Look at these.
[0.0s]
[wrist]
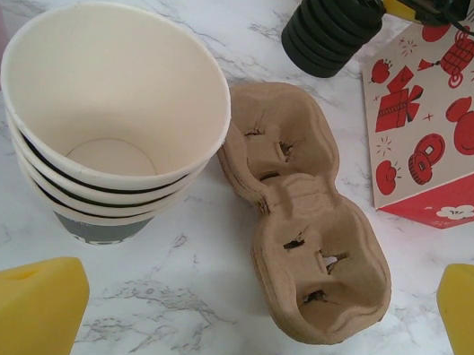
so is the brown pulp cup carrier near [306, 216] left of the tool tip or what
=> Nope.
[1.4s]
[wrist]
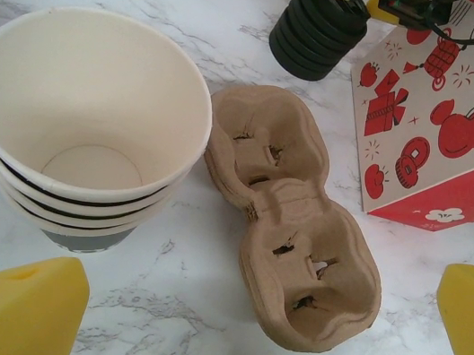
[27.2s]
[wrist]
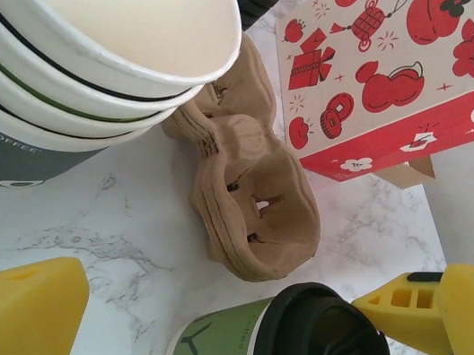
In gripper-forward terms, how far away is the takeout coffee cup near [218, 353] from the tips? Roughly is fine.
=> 49 mm.
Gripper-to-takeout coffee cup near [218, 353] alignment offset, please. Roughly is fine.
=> Left: 25 mm, then down: 112 mm.
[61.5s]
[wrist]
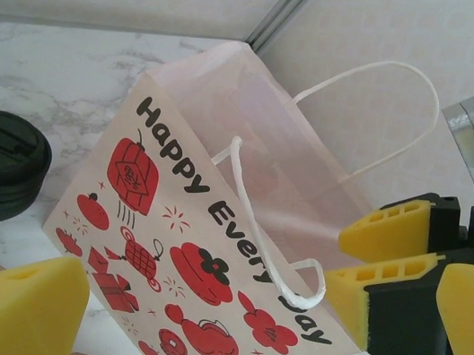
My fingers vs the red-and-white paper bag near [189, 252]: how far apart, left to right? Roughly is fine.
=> Left: 52 mm.
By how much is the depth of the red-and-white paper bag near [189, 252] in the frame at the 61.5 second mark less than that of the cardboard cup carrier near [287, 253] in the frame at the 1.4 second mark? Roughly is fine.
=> 52 mm.
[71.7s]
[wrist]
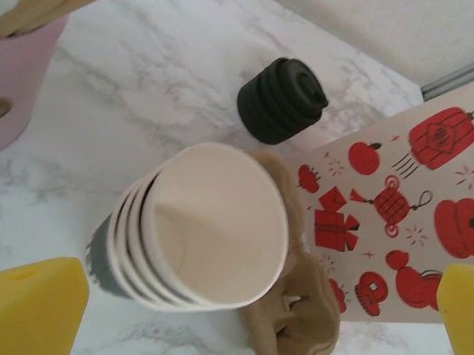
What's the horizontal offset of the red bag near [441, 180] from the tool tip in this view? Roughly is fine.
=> Right: 164 mm.
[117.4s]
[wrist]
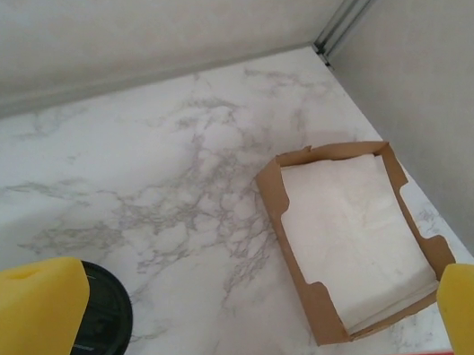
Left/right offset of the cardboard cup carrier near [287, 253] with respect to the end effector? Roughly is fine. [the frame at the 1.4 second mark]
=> Right: 20 mm.
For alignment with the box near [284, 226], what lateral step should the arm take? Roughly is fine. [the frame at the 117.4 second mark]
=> Right: 22 mm.
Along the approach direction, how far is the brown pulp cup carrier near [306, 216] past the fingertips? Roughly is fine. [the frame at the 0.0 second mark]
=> 152 mm.
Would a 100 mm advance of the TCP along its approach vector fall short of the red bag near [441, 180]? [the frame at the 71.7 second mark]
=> Yep.
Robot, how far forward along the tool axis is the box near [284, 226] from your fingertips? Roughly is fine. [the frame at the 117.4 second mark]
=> 251 mm.
